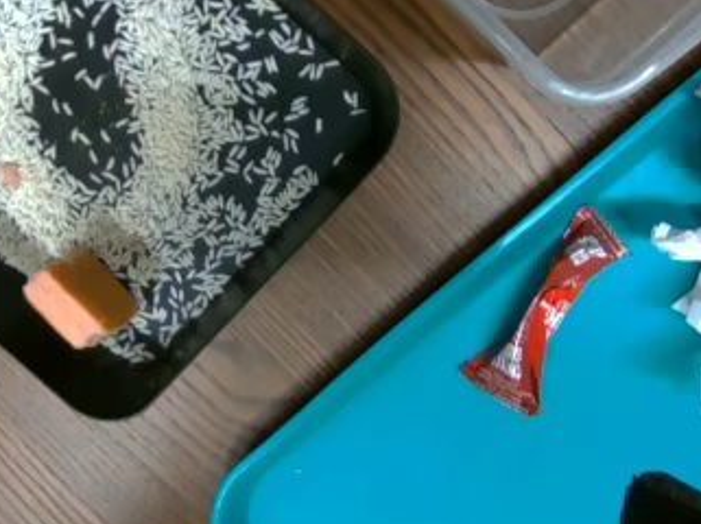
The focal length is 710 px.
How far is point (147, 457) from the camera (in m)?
0.345
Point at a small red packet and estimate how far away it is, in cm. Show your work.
Pixel: (544, 311)
Opposite edges: (496, 397), (614, 235)
Apparent span = √((614 − 496)² + (397 − 235)²) = 200 px
True span ≈ 8.1 cm
Distance = focal length × true span / apparent span = 710 × 8.1 / 200 = 28.8 cm
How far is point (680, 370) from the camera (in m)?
0.300
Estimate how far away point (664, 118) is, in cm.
27.0
